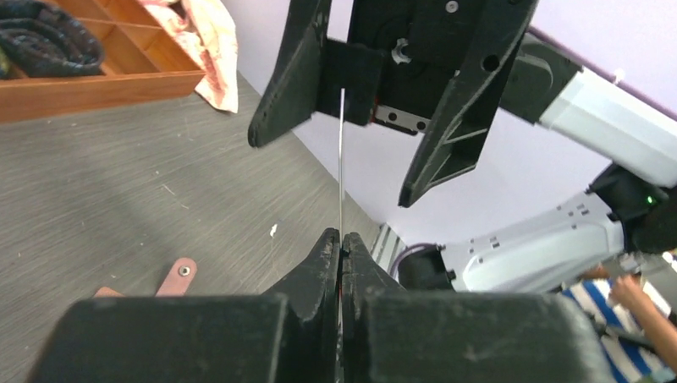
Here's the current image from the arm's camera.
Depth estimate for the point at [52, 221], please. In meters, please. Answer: 0.303 m
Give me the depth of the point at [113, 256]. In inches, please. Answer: 12.7 in
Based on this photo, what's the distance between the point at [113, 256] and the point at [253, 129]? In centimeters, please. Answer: 22.3 cm
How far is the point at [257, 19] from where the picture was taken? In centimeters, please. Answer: 72.3 cm
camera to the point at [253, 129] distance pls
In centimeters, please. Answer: 18.8 cm
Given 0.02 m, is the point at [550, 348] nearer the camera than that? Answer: no
